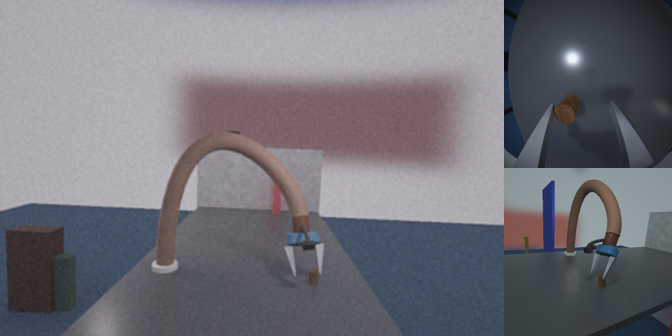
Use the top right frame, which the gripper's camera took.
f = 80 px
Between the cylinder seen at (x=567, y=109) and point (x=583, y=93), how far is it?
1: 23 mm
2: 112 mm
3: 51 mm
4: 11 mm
3
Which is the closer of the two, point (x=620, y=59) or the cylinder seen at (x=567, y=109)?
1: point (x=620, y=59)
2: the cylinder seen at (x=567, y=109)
2
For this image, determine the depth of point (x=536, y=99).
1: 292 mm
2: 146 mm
2
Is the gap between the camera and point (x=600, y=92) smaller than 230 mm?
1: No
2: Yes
2
